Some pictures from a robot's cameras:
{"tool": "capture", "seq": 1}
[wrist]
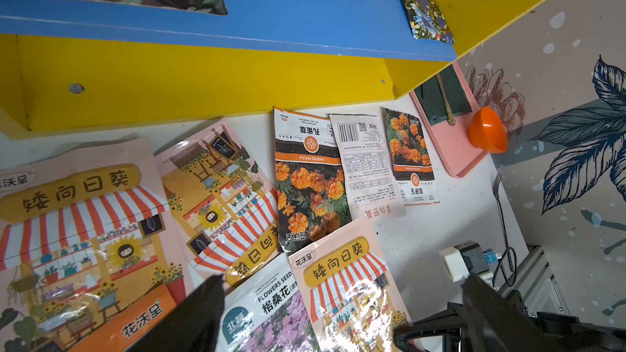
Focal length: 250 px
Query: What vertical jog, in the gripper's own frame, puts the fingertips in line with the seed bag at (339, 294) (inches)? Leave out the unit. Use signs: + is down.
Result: +8.1
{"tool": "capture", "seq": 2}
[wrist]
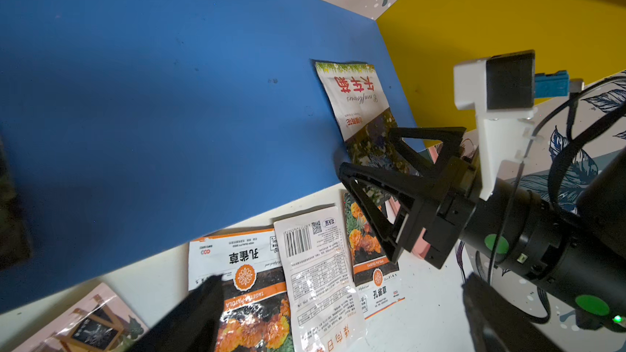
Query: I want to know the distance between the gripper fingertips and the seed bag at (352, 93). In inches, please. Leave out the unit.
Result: 7.9
